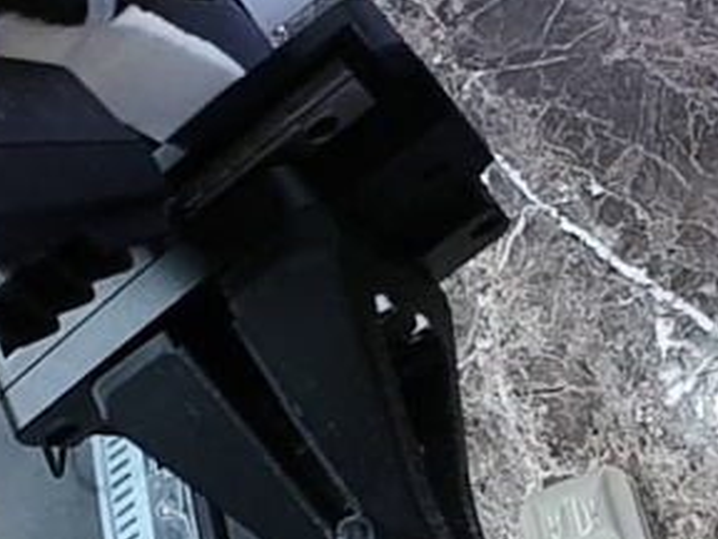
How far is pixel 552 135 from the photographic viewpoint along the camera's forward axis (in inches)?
18.38

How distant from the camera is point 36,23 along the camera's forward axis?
9.1 centimetres

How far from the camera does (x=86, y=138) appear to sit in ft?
0.29

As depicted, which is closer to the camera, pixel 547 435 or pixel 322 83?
pixel 322 83

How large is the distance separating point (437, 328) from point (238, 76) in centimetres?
6.2

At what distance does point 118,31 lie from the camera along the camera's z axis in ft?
0.37

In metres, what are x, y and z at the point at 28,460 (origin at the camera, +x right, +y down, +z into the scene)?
(-0.238, 0.136, 0.574)

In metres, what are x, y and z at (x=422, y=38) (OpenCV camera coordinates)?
(0.046, -0.162, 0.588)

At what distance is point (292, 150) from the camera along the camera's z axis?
5.54 inches

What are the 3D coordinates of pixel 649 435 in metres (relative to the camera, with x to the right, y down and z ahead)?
(0.123, 0.069, 0.344)

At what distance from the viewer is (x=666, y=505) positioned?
0.32m

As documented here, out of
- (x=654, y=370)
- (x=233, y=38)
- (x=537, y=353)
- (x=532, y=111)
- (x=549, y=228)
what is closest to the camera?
(x=233, y=38)

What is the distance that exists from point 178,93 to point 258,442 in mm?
60

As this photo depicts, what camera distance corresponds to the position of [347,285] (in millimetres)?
129

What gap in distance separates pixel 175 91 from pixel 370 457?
0.07 meters

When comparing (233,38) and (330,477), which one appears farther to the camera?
(233,38)

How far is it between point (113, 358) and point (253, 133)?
0.04m

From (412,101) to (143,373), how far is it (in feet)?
0.22

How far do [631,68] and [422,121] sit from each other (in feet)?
1.15

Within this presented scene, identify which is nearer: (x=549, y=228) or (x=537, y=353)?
(x=537, y=353)

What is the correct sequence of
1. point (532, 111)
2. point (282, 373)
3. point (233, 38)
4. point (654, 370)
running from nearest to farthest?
point (282, 373) → point (233, 38) → point (654, 370) → point (532, 111)

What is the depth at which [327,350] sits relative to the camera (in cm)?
12.9

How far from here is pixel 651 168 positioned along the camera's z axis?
16.41 inches
